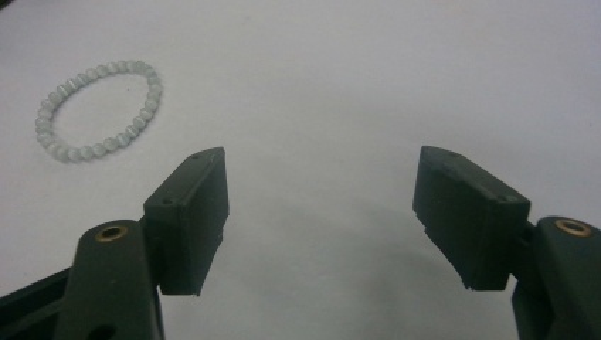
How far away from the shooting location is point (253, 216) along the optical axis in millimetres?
128

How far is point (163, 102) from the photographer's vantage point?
0.163 metres

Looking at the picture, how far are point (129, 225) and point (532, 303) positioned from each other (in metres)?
0.087

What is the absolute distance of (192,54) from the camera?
18.0 cm

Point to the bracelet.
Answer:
[99,109]

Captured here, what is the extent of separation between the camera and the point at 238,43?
0.183 metres

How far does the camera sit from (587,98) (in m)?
0.148

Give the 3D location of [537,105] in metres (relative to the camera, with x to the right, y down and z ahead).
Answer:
(0.115, -0.031, 0.148)

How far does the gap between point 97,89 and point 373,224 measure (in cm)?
16.4

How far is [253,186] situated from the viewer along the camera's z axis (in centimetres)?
13.5

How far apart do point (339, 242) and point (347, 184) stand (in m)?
0.026

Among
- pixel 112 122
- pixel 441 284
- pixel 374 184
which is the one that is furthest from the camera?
pixel 112 122

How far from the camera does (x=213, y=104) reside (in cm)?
16.0

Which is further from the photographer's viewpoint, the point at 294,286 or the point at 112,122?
the point at 112,122

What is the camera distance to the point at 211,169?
0.087 meters

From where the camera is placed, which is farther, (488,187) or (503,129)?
(503,129)

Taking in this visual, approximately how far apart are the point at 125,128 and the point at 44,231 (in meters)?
0.057

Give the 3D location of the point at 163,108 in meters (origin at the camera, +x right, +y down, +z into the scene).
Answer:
(-0.071, -0.032, 0.161)
